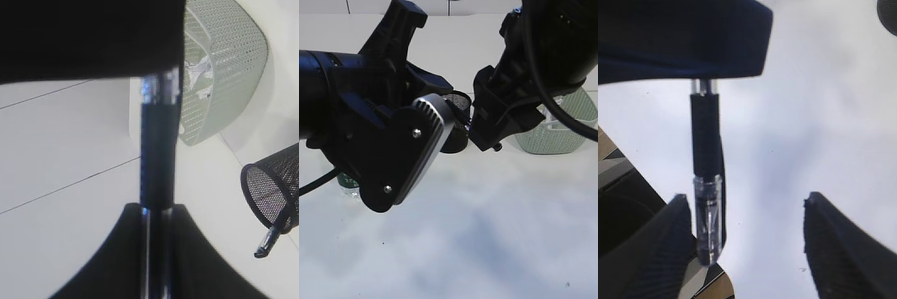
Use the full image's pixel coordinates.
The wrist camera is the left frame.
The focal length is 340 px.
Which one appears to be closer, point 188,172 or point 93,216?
point 188,172

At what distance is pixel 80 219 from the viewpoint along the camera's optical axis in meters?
1.097

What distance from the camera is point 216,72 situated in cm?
39.2

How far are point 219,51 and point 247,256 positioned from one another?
0.476 metres

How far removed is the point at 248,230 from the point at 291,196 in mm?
345

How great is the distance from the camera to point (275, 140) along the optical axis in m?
0.487

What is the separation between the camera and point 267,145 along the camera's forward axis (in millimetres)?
508

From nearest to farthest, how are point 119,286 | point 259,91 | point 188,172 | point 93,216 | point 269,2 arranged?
point 119,286
point 269,2
point 259,91
point 188,172
point 93,216

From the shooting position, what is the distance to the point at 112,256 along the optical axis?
8.5 cm

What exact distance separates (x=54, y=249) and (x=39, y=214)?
122 millimetres

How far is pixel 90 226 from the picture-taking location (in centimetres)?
108.9

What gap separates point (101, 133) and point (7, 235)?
17.97 inches

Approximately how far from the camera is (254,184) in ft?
1.362

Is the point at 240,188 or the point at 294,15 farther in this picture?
the point at 240,188

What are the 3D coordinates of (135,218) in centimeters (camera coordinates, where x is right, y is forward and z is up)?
(-0.4, 10.5, -2.1)

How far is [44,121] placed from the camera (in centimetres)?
127.2

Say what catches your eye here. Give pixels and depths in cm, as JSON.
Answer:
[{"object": "pen", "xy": [156, 150], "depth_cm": 9.3}]

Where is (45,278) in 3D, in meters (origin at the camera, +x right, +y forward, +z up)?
(-0.298, 1.008, -0.370)
